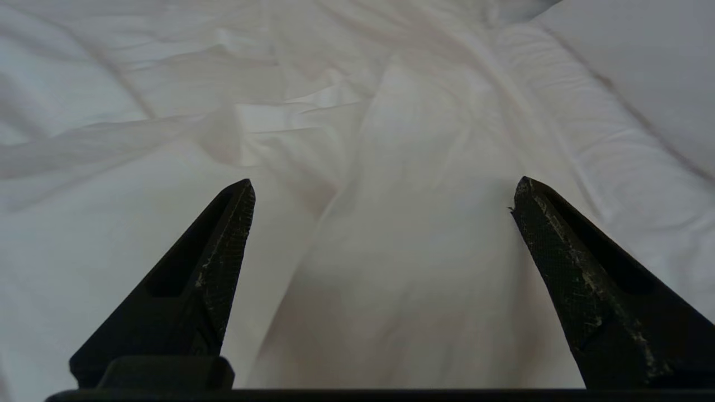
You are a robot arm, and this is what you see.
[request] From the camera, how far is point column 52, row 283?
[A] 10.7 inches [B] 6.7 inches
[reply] [B]
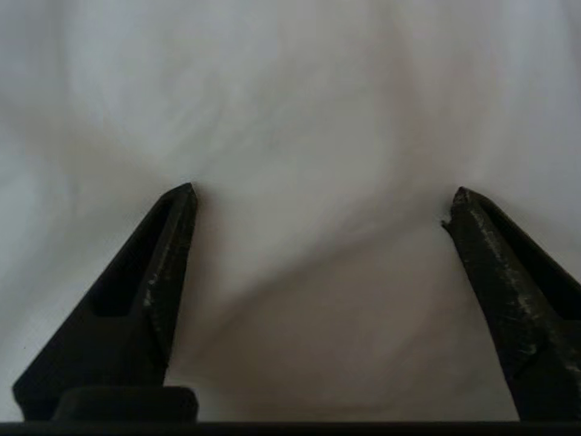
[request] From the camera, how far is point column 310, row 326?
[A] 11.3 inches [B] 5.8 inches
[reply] [B]
